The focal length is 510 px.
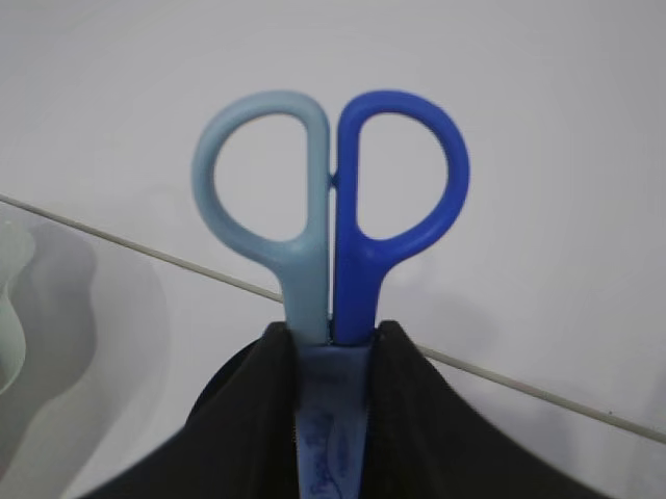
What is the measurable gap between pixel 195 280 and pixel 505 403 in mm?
187

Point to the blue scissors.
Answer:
(333, 219)

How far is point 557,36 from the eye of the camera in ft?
1.579

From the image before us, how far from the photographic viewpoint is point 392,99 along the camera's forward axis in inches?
3.76

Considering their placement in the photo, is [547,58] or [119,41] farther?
[119,41]

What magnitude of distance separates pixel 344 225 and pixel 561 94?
0.384 meters

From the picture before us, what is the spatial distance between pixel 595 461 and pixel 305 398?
18.1cm

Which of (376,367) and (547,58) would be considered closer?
(376,367)

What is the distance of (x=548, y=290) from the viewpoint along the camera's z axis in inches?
11.53

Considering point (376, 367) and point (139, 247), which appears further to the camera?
point (139, 247)

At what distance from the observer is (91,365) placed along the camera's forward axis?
0.279 meters

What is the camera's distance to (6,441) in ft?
0.830

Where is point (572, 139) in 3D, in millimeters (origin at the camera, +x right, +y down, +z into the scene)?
(176, -67, 381)

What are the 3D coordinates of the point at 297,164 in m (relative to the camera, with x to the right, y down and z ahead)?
(-0.028, -0.048, 0.379)

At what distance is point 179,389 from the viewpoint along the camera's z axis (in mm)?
266

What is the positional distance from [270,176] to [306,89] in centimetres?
11.2

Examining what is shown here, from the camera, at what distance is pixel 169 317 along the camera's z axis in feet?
0.969

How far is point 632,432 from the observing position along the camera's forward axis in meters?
0.238
